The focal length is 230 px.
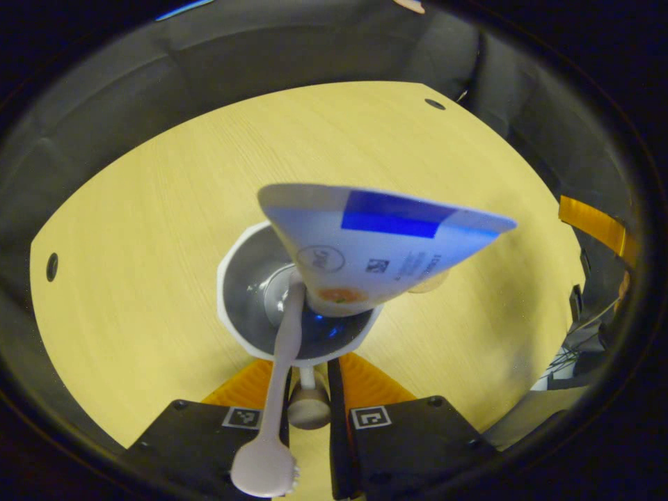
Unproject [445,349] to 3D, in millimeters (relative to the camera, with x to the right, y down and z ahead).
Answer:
(136, 129, 215)

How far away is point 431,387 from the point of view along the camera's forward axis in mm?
197

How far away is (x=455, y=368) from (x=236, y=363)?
254mm

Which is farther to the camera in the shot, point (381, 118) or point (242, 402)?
point (381, 118)

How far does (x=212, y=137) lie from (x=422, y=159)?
0.324 meters

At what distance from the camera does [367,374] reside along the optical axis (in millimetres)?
101

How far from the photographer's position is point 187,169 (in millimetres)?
239

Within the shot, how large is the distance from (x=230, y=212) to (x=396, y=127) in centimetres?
31.0

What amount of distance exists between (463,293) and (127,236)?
1.451ft

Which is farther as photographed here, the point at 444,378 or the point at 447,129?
the point at 447,129

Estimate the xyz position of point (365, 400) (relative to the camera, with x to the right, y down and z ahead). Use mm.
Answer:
(17, 74, 77)

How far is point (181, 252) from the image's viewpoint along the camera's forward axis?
0.678 feet

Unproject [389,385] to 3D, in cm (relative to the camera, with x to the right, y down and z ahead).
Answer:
(3.0, 7.4, 8.8)

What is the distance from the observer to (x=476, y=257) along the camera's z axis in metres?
0.262

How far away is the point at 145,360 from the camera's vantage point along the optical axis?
6.18 inches

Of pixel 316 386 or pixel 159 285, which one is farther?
pixel 159 285

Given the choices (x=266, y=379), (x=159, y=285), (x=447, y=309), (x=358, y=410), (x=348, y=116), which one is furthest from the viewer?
(x=348, y=116)

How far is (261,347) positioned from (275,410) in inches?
1.59

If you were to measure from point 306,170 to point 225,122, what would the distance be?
0.182m

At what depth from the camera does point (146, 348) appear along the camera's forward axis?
16.3 cm

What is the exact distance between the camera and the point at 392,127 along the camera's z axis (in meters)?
0.316

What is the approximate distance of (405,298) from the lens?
0.228 meters

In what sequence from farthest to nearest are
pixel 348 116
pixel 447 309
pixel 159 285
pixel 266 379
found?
pixel 348 116, pixel 447 309, pixel 159 285, pixel 266 379
